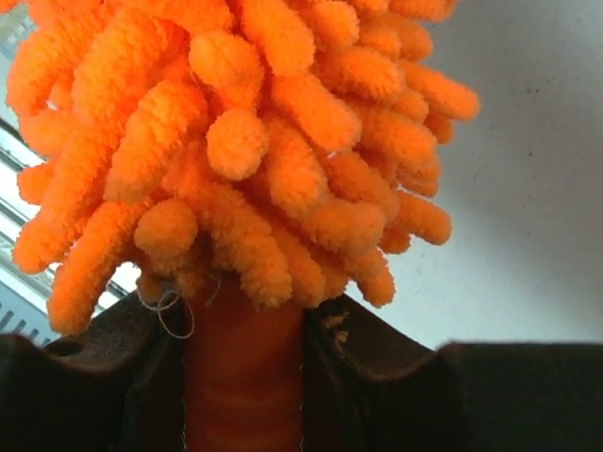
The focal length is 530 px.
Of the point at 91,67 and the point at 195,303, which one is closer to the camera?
the point at 91,67

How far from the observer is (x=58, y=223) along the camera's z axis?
0.274 feet

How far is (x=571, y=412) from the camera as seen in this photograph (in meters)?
0.04

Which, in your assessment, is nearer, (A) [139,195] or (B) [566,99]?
(A) [139,195]

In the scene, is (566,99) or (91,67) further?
(566,99)

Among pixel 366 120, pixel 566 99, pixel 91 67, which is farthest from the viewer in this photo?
pixel 566 99

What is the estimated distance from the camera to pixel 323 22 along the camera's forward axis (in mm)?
88

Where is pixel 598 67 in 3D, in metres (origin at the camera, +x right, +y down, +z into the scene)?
(0.208, -0.112, 0.384)

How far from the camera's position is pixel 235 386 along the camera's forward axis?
0.10 metres

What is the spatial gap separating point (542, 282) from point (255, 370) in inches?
13.77

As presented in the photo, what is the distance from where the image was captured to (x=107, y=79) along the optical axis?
0.08 meters

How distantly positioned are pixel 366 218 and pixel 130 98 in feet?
0.15

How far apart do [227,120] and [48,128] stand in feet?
0.11

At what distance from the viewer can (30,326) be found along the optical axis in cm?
36.3

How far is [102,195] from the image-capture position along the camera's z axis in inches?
3.38

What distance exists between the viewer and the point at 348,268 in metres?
0.10

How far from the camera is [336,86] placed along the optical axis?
95 mm

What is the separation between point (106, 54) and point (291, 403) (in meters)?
0.08

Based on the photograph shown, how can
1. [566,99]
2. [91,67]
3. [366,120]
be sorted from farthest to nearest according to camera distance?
[566,99]
[366,120]
[91,67]

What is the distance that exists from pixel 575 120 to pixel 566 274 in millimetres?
111

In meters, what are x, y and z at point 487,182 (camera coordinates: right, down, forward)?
(0.131, -0.032, 0.387)

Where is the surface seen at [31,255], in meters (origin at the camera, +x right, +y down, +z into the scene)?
(-0.045, 0.005, 0.084)
